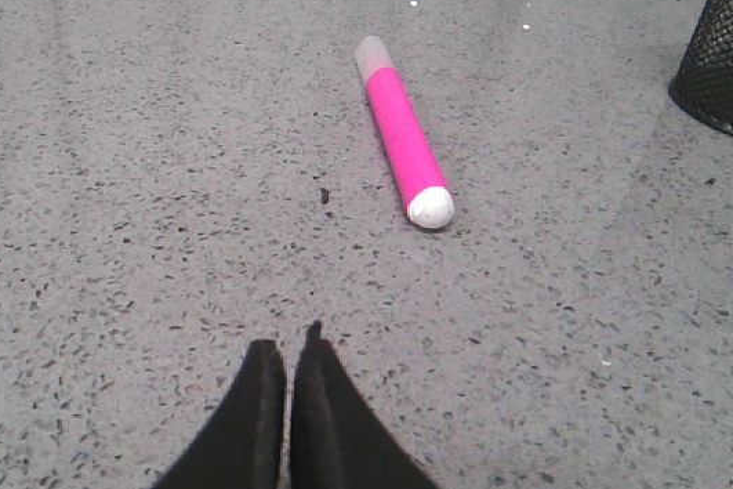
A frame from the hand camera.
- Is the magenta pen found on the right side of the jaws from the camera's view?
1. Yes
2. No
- 1
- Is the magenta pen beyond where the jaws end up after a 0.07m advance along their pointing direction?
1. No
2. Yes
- 2
